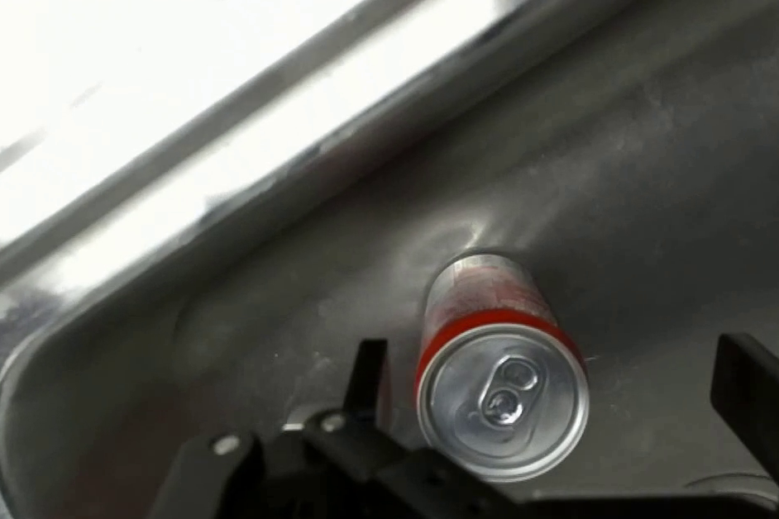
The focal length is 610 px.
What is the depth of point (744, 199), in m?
0.277
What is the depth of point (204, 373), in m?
0.294
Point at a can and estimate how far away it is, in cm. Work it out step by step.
Pixel: (500, 381)
Edge pixels: (418, 368), (584, 368)
Size in pixels = 584 − 418 = 166 px
Actual size ≈ 5.4 cm
Depth = focal length × actual size ÷ size in pixels = 610 × 5.4 ÷ 166 = 19.8 cm
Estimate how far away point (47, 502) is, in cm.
18.0
